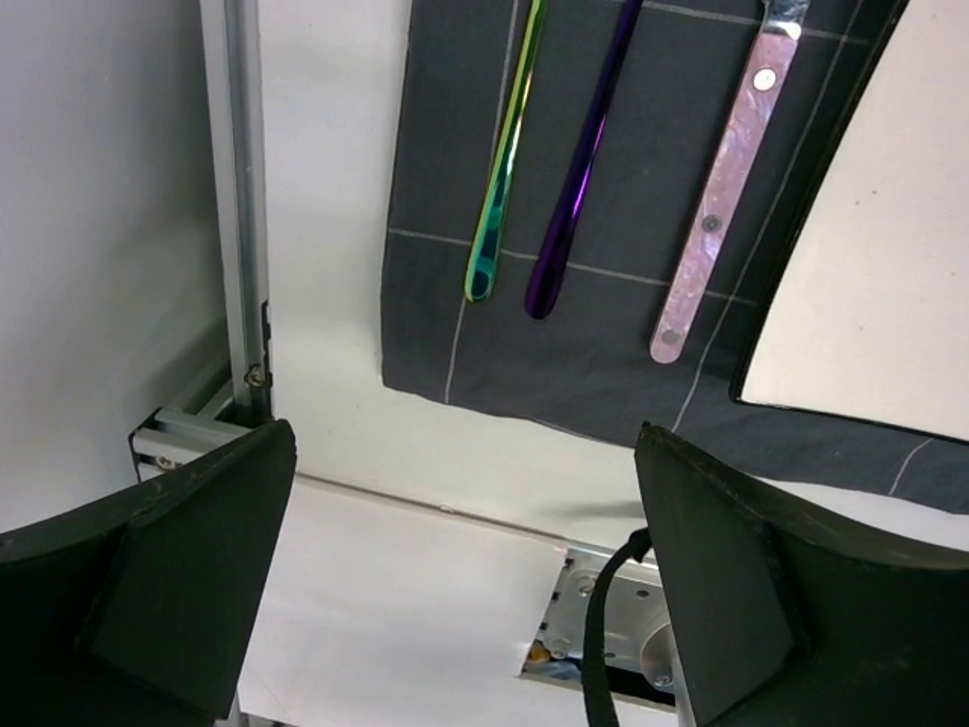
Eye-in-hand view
**Compute the distance from the fingertips to the dark placemat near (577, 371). Tell me briefly.**
0.108 m from the fingertips.

**Tool tip moves 0.054 m along its heading. Still short of the pink-handled knife afterwards?**
Yes

**Is the pink-handled knife right of the gripper or left of it? Tell me briefly.**
Going by the photo, right.

**how far forward along the gripper's axis is the purple handle near (553, 258) relative to the finger tips
Tell me briefly.**
Around 0.093 m to go.

